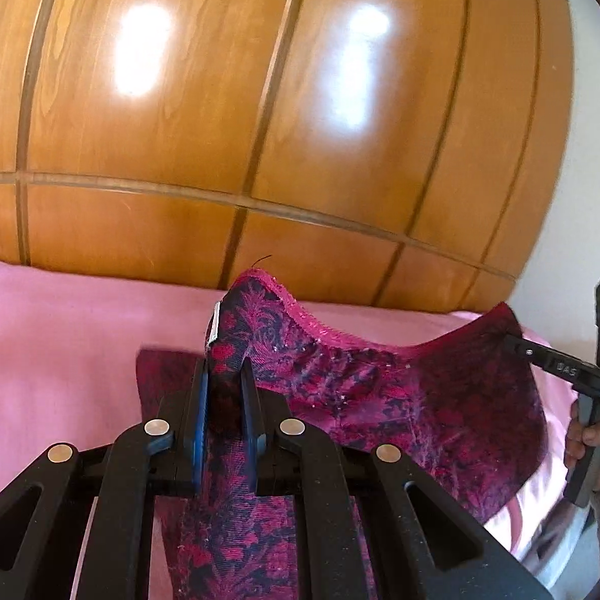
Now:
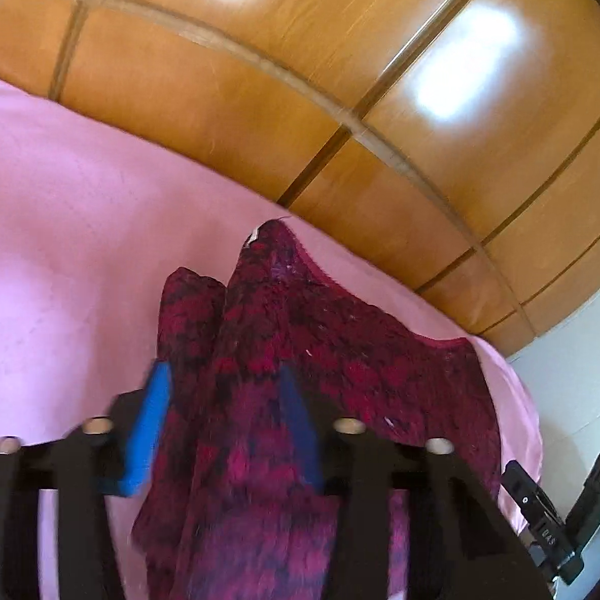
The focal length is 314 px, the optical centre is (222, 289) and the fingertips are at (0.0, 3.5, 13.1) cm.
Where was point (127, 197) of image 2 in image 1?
[101, 320]
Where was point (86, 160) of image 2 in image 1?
[64, 303]
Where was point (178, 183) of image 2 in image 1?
[135, 299]
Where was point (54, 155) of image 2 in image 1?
[43, 309]
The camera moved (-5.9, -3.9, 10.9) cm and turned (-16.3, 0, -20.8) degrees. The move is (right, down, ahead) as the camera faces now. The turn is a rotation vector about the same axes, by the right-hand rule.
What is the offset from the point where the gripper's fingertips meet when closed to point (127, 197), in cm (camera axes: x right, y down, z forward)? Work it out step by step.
Match in image 1: (101, 320)
Lens distortion: too large to triangulate
Depth by eye ~ 26.0 cm
Right of the camera ~ -8.4 cm
Down from the camera ~ -8.2 cm
Offset = (right, down, depth) - fingertips = (-8.4, -8.2, 26.0) - (0.0, 3.5, 13.1) = (-8.4, -11.7, 12.9) cm
Between the fingers? no
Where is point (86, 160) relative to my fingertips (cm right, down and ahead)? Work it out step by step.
Match in image 1: (64, 303)
Lens distortion: too large to triangulate
Depth by eye ~ 26.5 cm
Right of the camera ~ -13.1 cm
Down from the camera ~ -12.5 cm
Offset = (right, down, depth) - fingertips = (-13.1, -12.5, 26.5) - (0.0, 3.5, 13.1) = (-13.1, -16.0, 13.4) cm
Between the fingers? no
